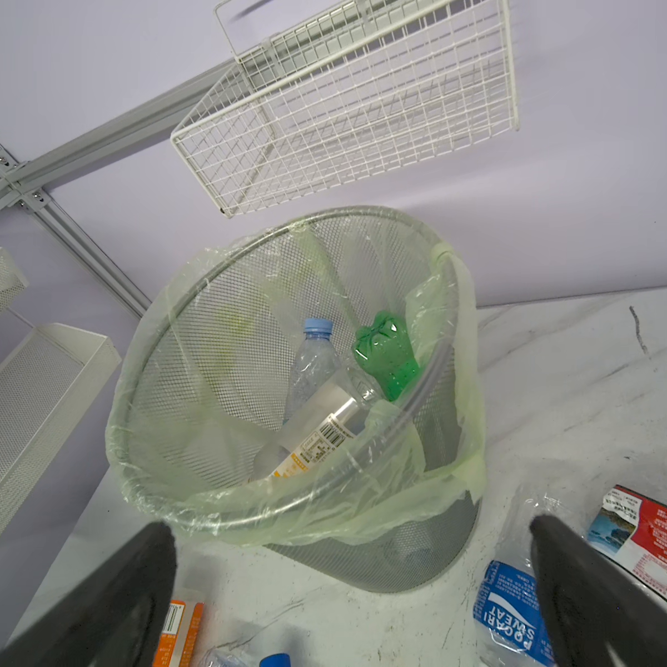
The sideways direction that takes the gripper away from the green-tinted bottle at (387, 354) is left.
Of the white-labelled bottle at (319, 431) and the pale green bag at (398, 507), the object farther from the gripper's fingertips is the white-labelled bottle.
toward the green-tinted bottle at (387, 354), the camera-relative depth direction for the pale green bag at (398, 507): farther
